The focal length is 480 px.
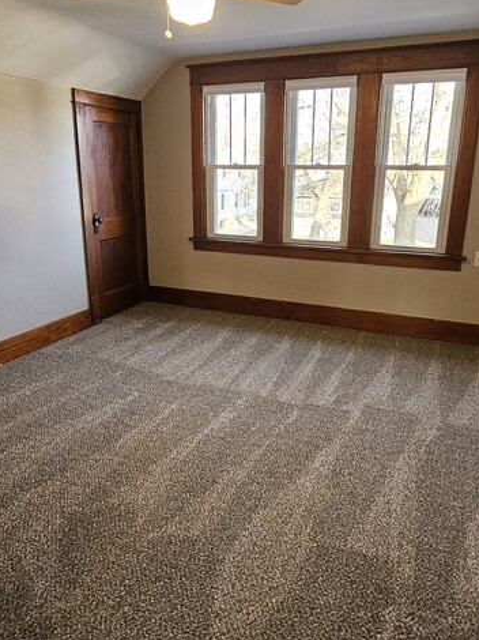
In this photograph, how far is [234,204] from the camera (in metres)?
4.66

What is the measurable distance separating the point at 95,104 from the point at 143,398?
2.69m

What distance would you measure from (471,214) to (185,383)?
8.49 ft

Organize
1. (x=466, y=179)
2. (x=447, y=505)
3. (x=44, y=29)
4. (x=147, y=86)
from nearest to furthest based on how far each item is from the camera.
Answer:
(x=447, y=505)
(x=44, y=29)
(x=466, y=179)
(x=147, y=86)

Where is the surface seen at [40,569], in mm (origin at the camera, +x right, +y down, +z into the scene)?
(-744, 925, 1853)

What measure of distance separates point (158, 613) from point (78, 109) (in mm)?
3794

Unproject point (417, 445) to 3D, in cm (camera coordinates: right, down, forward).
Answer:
(95, 67, 263)

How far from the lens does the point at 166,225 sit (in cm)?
496

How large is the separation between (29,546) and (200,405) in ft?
4.25

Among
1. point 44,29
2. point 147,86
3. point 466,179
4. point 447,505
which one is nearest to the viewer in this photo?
point 447,505

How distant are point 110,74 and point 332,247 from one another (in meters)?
2.43

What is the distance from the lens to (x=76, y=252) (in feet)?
14.0

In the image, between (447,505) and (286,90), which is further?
(286,90)

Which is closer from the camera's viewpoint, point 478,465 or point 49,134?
point 478,465

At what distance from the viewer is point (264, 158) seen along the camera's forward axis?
4345mm

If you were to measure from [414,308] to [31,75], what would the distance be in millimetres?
3569

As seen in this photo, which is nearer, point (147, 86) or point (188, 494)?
point (188, 494)

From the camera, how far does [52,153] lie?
387 centimetres

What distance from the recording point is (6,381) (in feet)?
11.0

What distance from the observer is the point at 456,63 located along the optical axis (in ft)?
11.6

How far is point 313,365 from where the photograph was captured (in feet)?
12.0

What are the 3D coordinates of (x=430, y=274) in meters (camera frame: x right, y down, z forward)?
(1.60, -0.39, 4.04)

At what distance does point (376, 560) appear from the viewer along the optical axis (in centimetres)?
190
